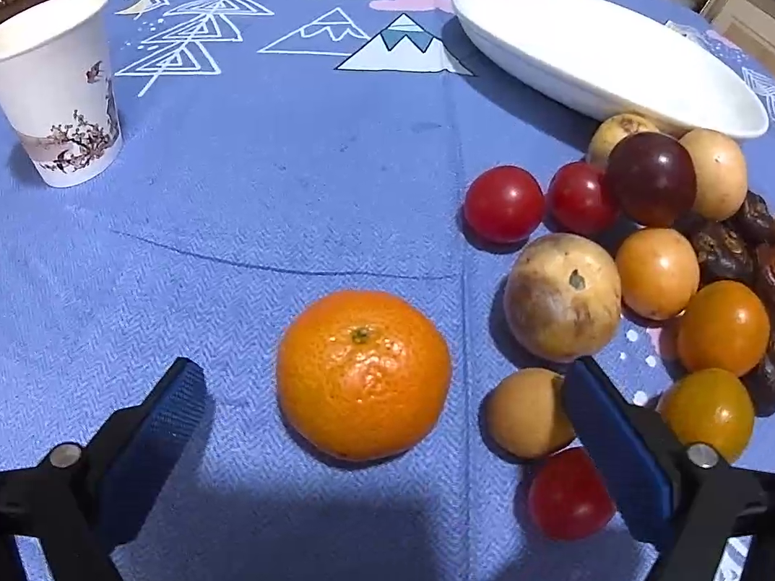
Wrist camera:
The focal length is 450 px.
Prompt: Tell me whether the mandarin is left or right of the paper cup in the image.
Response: Right.

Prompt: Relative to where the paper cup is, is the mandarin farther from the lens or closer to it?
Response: Closer.

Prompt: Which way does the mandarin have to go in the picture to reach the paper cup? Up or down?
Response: Up.

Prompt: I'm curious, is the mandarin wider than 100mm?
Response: No.

